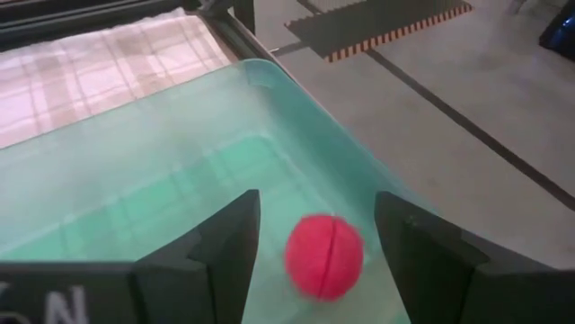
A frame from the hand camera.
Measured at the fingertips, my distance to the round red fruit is 5.5 cm.
